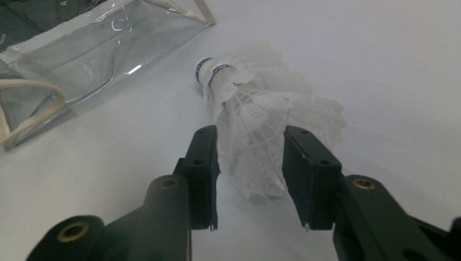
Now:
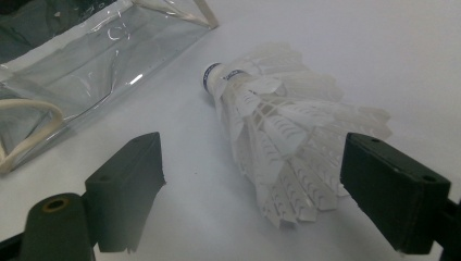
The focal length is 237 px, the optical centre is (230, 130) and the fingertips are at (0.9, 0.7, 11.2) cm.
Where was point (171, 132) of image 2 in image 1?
[163, 117]
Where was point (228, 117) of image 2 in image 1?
[214, 105]
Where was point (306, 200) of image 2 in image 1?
[276, 179]
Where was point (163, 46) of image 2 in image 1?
[163, 39]
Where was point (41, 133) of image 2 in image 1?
[45, 113]
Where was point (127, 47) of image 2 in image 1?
[129, 38]
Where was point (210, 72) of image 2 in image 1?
[202, 65]
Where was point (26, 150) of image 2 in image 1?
[30, 128]
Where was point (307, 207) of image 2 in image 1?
[276, 185]
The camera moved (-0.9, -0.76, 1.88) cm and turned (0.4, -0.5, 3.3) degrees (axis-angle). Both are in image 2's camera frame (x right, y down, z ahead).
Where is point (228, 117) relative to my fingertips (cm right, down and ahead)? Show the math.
In image 1: (214, 105)
Lens distortion: small
Corrected for the turn = (214, 105) rotated by (-0.4, 0.5, -3.3) degrees = (215, 108)
Shift in x = 215 - 228 = -13 px
Pixels from centre = 215 - 230 = -15 px
Depth = (focal length × move right - pixels from centre × move ahead) / shift = (237 × (-0.9) - (-15) × 1.88) / (-13) = (-213.3 - (-28.2)) / (-13) = -185.1 / (-13) = 14.2 cm
Right of the camera = (x - centre x) × depth / focal length = (228 - 230) × 14.2 / 237 = -0.1 cm
Down from the camera = (y - centre y) × depth / focal length = (117 - 130) × 14.2 / 237 = -0.8 cm
From the fingertips = (right, down, depth) - fingertips = (-0.1, -0.8, 14.2) - (0.9, 0.7, 11.2) = (-1.0, -1.5, 3.0) cm
Would the fingertips close on that exact spot? no
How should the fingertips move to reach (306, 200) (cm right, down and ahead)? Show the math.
In image 1: (276, 179)
Lens distortion: small
Corrected for the turn = (276, 179) rotated by (-0.4, 0.5, -3.3) degrees = (281, 178)
Shift in x = 281 - 306 = -25 px
Pixels from centre = 281 - 230 = 51 px
Depth = (focal length × move right - pixels from centre × move ahead) / shift = (237 × (-0.9) - 51 × 1.88) / (-25) = (-213.3 - 95.88) / (-25) = -309.18 / (-25) = 12.4 cm
Right of the camera = (x - centre x) × depth / focal length = (306 - 230) × 12.4 / 237 = 4.0 cm
Down from the camera = (y - centre y) × depth / focal length = (200 - 130) × 12.4 / 237 = 3.7 cm
From the fingertips = (right, down, depth) - fingertips = (4.0, 3.7, 12.4) - (0.9, 0.7, 11.2) = (3.1, 3.0, 1.2) cm
Would the fingertips close on that exact spot? no
